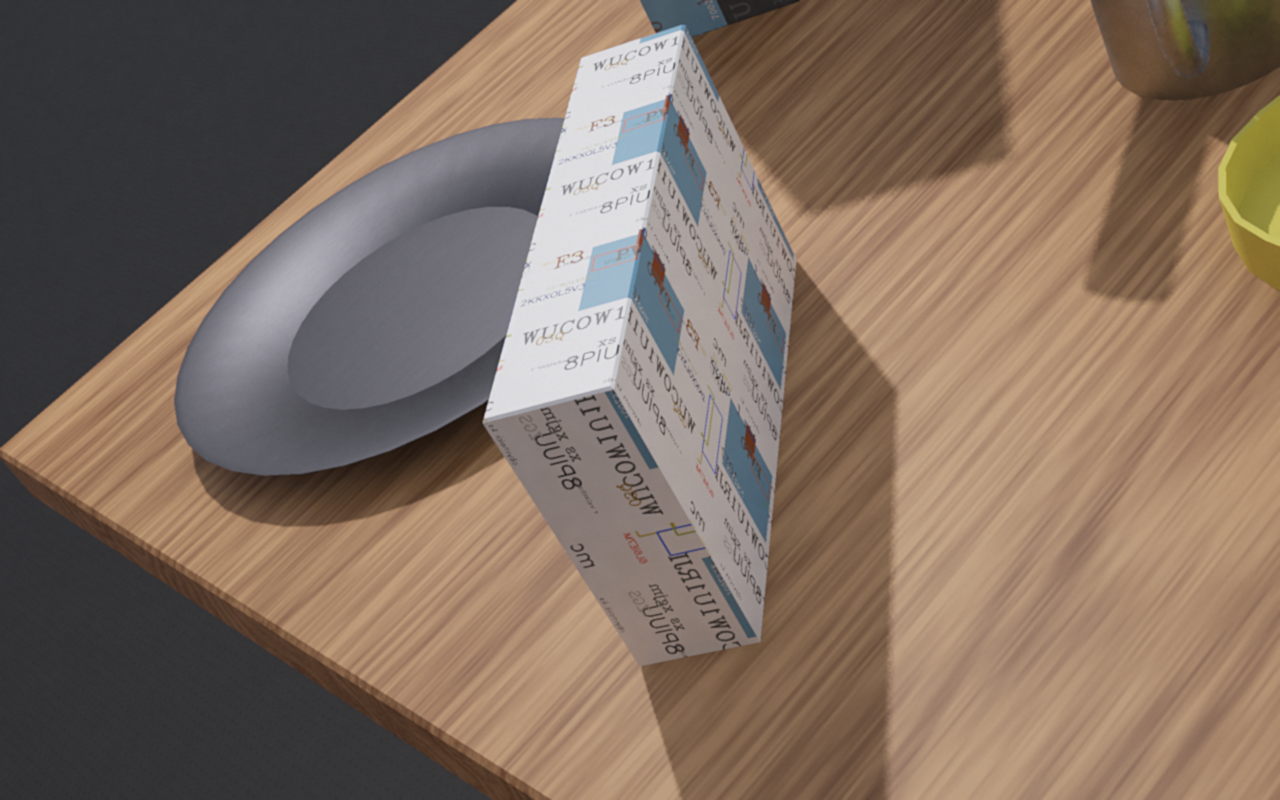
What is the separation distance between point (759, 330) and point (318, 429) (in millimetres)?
180

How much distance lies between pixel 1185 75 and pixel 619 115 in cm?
17.6

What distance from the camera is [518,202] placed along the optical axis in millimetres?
745

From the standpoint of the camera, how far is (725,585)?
1.642 feet

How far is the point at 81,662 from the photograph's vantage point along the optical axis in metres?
1.75

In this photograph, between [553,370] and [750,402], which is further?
[750,402]

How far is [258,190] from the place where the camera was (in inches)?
92.87

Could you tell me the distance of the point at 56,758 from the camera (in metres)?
1.66

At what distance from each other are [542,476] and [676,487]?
3.5cm

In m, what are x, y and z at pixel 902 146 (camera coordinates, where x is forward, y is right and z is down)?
(0.667, 0.094, -0.090)

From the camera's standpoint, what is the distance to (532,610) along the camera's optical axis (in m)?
0.56

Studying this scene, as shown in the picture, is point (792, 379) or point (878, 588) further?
point (792, 379)

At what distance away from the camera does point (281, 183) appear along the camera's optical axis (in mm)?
2346

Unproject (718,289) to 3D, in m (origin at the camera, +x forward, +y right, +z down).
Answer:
(0.554, 0.023, -0.033)

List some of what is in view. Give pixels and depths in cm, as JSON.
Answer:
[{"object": "box", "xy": [652, 354], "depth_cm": 48.9}]

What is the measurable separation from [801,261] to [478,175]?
17.9 centimetres

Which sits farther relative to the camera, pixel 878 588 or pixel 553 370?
pixel 878 588

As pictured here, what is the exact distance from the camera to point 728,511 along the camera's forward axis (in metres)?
0.52
